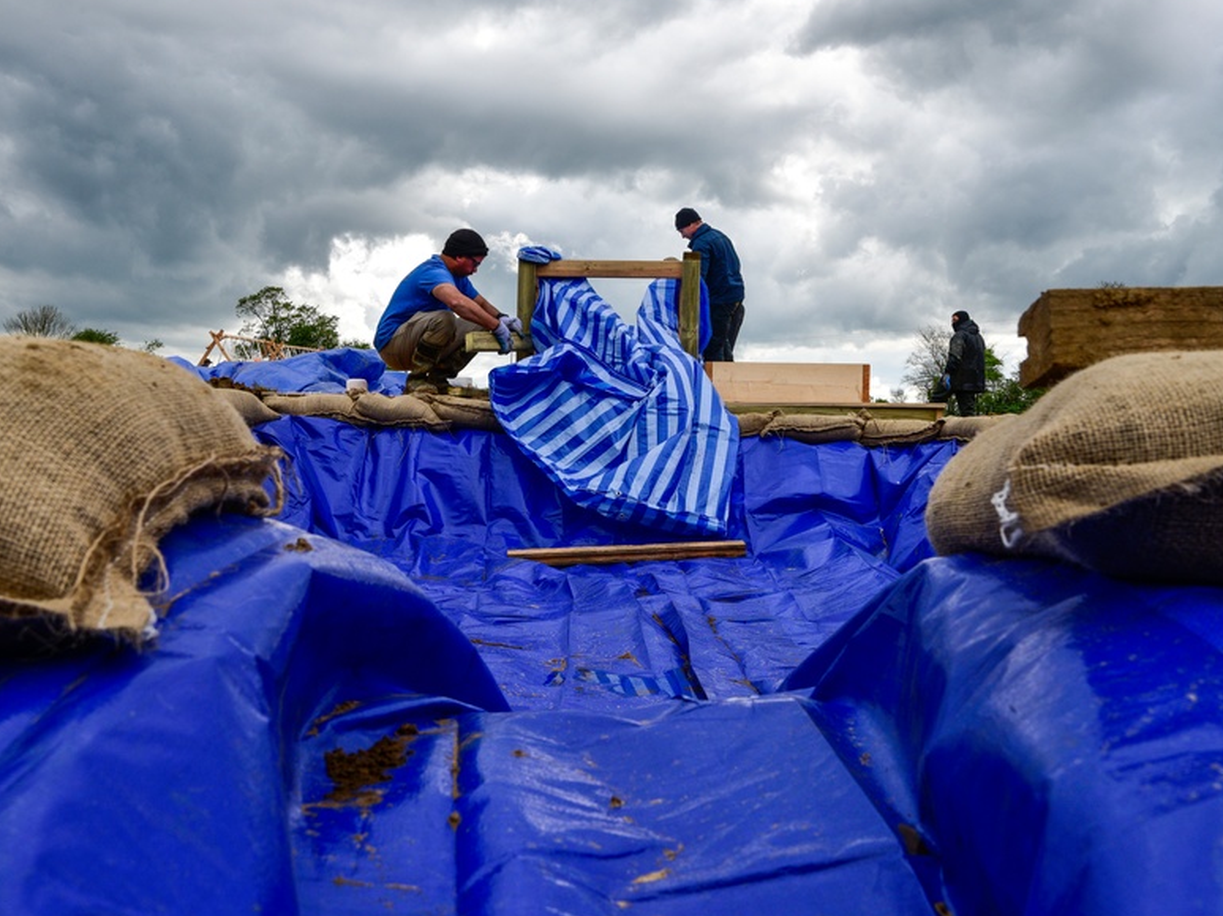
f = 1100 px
Prompt: Figure out the length of the wooden stick on tarp located at (635,553).
Response: About 105 centimetres.

